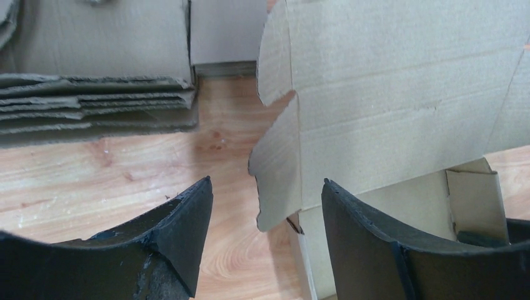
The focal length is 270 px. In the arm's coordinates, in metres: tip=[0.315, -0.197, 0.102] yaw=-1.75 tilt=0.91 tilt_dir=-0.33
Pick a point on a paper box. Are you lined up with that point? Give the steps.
Paper box: at (404, 71)
Going straight down, the gripper lands at: (264, 182)
Gap right in the picture ≈ 0.086 m
Gap up in the picture ≈ 0.069 m
Picture right, in the arm's axes = (cos(yaw), sin(yaw)) = (cos(-1.75), sin(-1.75)) = (-0.178, -0.984)
Picture up, in the arm's axes = (-sin(yaw), cos(yaw)) = (0.984, -0.178)
Move = gap right × picture right + gap up × picture up = 0.086 × (-0.178, -0.984) + 0.069 × (0.984, -0.178) = (0.053, -0.097) m
Target = tip + move = (0.315, -0.197) + (0.053, -0.097) = (0.368, -0.294) m
Distance to move = √(0.053² + (-0.097)²) = 0.111 m
Lined up (within 0.02 m)? 0.111 ≥ 0.02, so no
